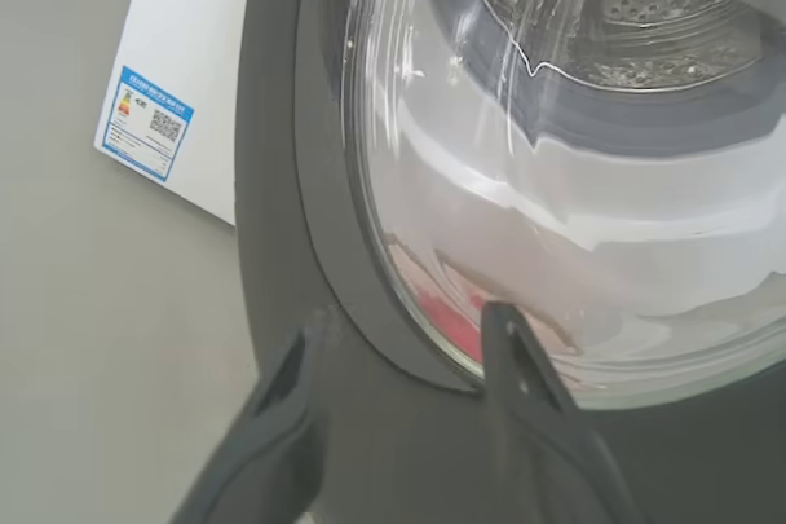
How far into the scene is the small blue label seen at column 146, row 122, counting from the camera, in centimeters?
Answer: The camera is 63.3 centimeters from the small blue label seen at column 146, row 122.
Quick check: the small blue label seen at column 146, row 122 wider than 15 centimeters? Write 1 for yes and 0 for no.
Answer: 0
